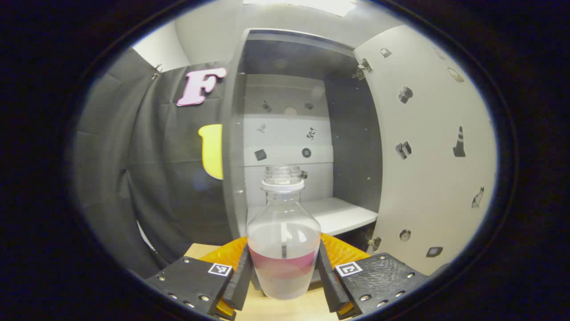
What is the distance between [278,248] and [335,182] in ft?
1.826

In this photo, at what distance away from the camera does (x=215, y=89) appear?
743 millimetres

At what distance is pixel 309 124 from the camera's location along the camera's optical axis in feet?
1.978

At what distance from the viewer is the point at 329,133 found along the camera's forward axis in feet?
2.043

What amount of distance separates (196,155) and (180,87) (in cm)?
63.8

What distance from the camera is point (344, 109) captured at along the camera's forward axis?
0.493 m

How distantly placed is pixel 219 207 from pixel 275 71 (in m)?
0.829

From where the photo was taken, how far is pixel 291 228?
91 millimetres

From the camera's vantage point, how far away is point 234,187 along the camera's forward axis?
26.2cm

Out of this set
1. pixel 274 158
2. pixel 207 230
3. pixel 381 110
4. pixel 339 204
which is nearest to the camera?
pixel 381 110

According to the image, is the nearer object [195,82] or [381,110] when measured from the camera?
[381,110]

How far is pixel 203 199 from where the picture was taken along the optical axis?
665 millimetres

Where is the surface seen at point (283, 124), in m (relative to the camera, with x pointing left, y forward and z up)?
(0.000, 0.576, 0.185)

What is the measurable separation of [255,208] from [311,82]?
2.356 feet

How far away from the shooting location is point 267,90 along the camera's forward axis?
0.562 metres

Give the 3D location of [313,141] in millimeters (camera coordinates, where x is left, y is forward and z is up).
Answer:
(-132, 603, 108)

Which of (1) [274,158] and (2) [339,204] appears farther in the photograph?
(1) [274,158]

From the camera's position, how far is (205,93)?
0.719 m

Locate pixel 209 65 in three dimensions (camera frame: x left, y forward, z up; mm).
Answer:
(585, 750, 885)

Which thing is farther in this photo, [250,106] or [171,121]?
[171,121]

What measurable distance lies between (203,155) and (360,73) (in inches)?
32.88

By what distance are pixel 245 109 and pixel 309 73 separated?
0.364 metres

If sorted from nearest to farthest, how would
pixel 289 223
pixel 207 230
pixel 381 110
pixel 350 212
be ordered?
pixel 289 223 < pixel 381 110 < pixel 350 212 < pixel 207 230
